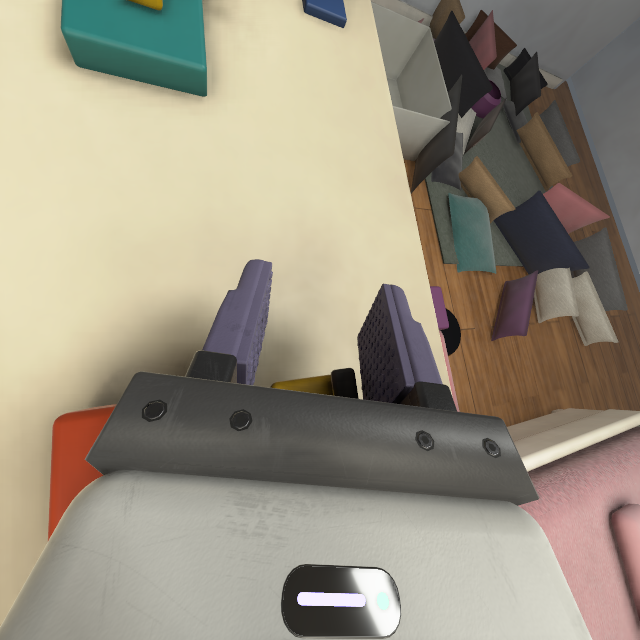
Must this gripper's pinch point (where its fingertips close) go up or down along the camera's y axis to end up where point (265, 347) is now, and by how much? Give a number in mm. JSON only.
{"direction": "down", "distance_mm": 24}

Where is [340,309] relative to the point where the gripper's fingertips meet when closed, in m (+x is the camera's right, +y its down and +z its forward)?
(0.014, 0.000, 0.059)

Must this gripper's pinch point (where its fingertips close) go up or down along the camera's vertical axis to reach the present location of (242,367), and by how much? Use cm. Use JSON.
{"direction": "down", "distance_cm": 2.1}

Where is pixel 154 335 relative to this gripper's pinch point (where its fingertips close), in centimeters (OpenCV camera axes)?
(-8.8, 1.6, 1.5)

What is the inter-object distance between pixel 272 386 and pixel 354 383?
1.35 inches

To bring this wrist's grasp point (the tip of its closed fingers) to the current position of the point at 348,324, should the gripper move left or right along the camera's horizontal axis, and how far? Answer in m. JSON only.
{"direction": "right", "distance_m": 0.020}

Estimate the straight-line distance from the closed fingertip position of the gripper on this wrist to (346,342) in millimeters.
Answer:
63

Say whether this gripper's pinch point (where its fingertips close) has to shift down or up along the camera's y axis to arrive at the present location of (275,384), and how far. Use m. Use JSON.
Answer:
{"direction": "down", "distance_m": 0.035}

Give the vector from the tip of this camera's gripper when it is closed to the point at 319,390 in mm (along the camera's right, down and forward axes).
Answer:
(0, 37, -15)

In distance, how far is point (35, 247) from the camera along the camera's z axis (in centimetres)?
13.5

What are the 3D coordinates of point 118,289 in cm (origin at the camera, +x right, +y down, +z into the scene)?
(-10.6, -1.6, 14.4)

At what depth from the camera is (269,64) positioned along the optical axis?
0.213m

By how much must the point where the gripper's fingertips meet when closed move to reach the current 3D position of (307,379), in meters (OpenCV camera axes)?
(-0.005, 0.033, -0.014)

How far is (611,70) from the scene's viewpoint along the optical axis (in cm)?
264.6

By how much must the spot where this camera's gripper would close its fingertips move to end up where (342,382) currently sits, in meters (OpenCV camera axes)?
(0.009, 0.033, -0.019)

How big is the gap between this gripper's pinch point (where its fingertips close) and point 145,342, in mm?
94

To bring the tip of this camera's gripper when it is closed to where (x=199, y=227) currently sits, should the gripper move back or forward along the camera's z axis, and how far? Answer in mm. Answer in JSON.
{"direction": "forward", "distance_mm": 36}

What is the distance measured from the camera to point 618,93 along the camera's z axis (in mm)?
2611
